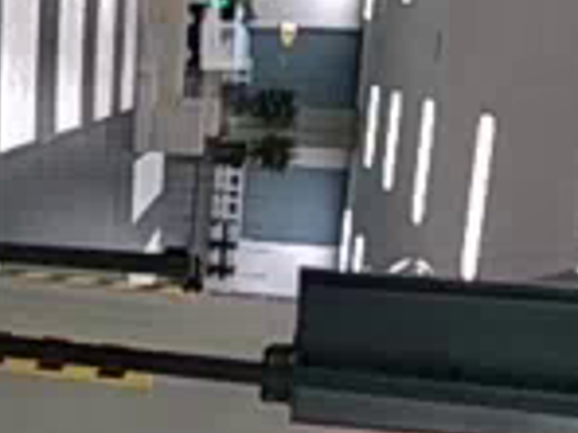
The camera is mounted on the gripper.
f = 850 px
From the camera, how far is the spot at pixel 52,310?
284 centimetres.

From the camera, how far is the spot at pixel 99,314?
287 centimetres.

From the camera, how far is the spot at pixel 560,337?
182 centimetres.

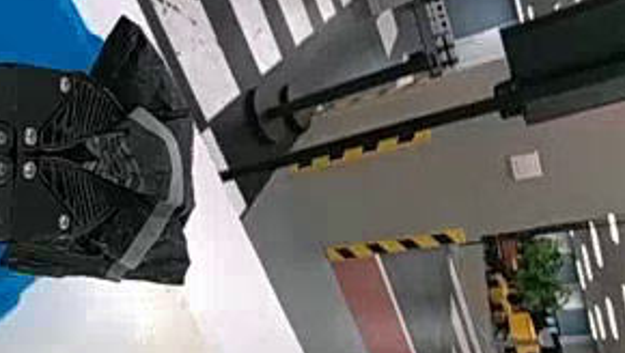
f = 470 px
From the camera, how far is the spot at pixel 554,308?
1025 centimetres.

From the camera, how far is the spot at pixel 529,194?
241 centimetres.

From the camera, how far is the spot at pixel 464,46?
1209 centimetres.

